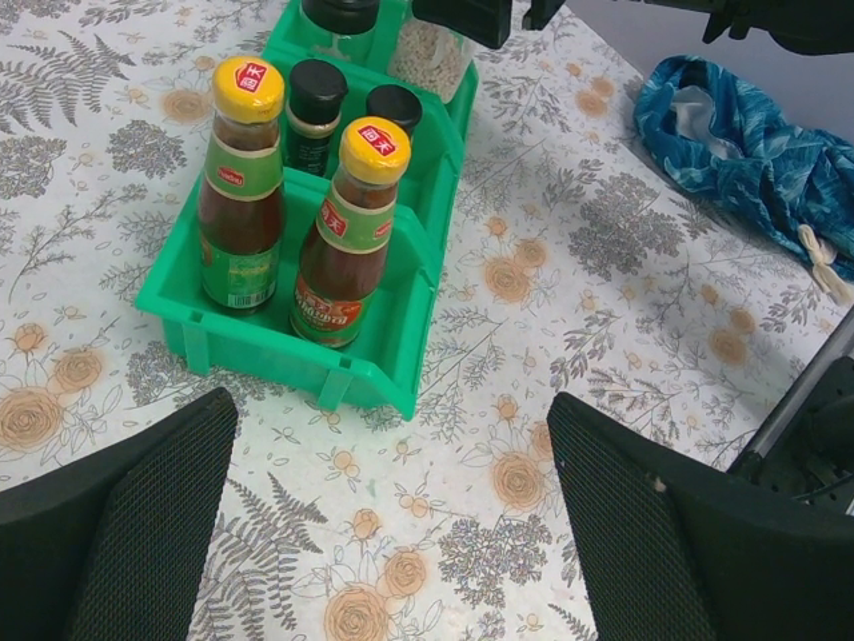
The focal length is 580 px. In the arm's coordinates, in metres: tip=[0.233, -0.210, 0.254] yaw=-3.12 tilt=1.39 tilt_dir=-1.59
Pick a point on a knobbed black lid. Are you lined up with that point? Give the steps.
Knobbed black lid: pixel (318, 86)
Where the gripper would land, going straight down: (300, 543)
Error right in the picture ~ -0.024 m (as if seen from straight overhead; perspective puts the point's pixel right of the landing spot)
Error up in the picture ~ 0.281 m
Picture right, in the arm's axes = (cos(yaw), sin(yaw)) = (cos(-3.12), sin(-3.12)) = (-1.000, -0.022)
Picture up, in the arm's axes = (-sin(yaw), cos(yaw)) = (0.022, -1.000)
Move = error right * picture right + error up * picture up = -0.024 * (-1.000, -0.022) + 0.281 * (0.022, -1.000) = (0.030, -0.280) m
Goal = tip + move = (0.233, -0.210) + (0.030, -0.280) = (0.263, -0.490) m
Distance to move = sqrt(0.030**2 + (-0.280)**2) = 0.282 m
Lined up (within 0.02 m)? 0.282 >= 0.02, so no
